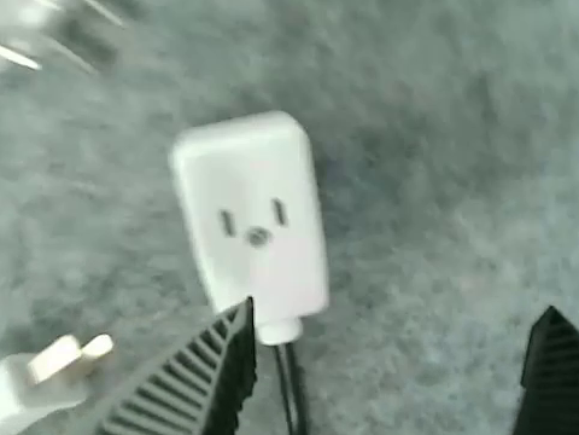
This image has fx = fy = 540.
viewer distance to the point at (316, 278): 13.3 centimeters
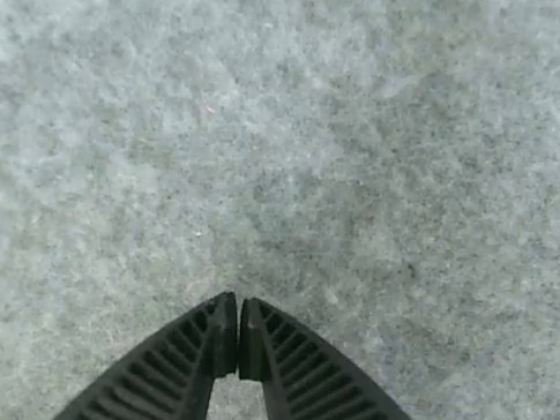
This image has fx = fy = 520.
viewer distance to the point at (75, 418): 8.2 centimeters
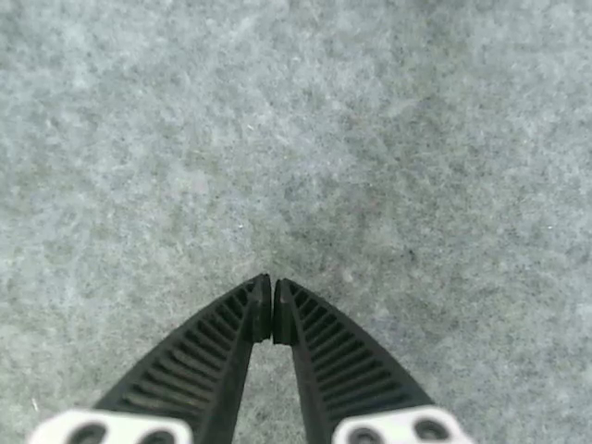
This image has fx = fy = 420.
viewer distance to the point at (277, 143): 13.8 centimeters
